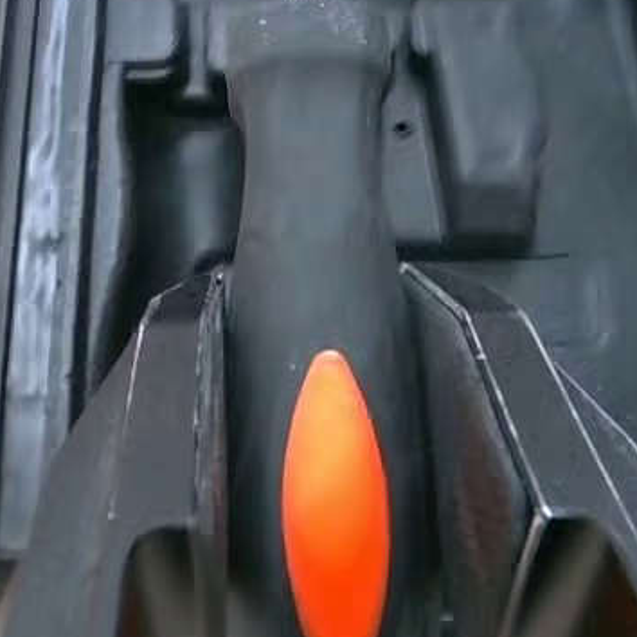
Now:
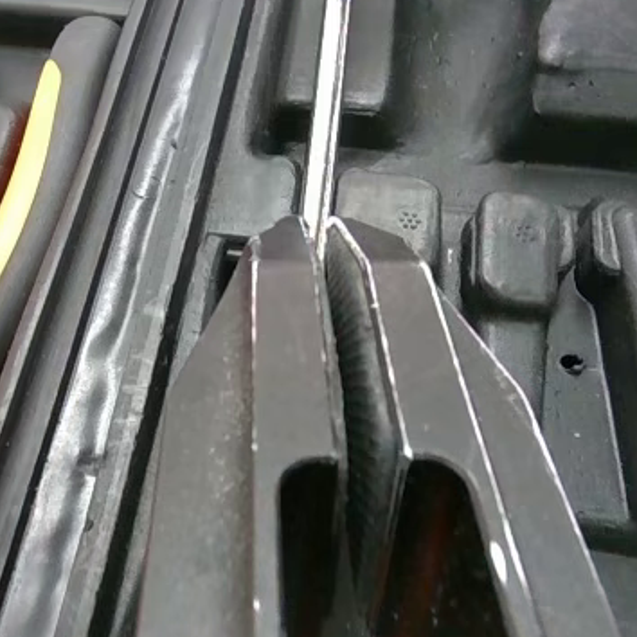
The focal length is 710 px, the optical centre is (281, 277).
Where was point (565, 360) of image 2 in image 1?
[398, 127]
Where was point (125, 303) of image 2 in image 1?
[53, 125]
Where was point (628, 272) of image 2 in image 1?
[434, 55]
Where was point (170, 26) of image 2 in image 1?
out of view
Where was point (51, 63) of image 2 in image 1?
out of view
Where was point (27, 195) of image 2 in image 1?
out of view
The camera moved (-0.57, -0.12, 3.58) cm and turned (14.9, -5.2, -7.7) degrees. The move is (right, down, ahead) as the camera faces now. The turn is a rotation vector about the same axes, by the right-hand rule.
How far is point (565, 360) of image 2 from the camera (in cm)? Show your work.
In image 1: (398, 127)
Lens distortion: small
Corrected for the turn = (398, 127) rotated by (-14.9, 5.2, 7.7) degrees = (470, 334)
Disparity in x = 470 - 565 = -95 px
Pixels from centre = 470 - 281 = 189 px
Depth = (focal length * move right - pixels from centre * move ahead) / disparity = (710 * (-0.57) - 189 * 3.58) / (-95) = (-404.7 - 676.62) / (-95) = -1081.32 / (-95) = 11.4 cm
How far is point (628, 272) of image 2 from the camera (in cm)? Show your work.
In image 1: (434, 55)
Lens distortion: small
Corrected for the turn = (434, 55) rotated by (-14.9, 5.2, 7.7) degrees = (511, 269)
Disparity in x = 511 - 628 = -117 px
Pixels from centre = 511 - 281 = 230 px
Depth = (focal length * move right - pixels from centre * move ahead) / disparity = (710 * (-0.57) - 230 * 3.58) / (-117) = (-404.7 - 823.4) / (-117) = -1228.1 / (-117) = 10.5 cm
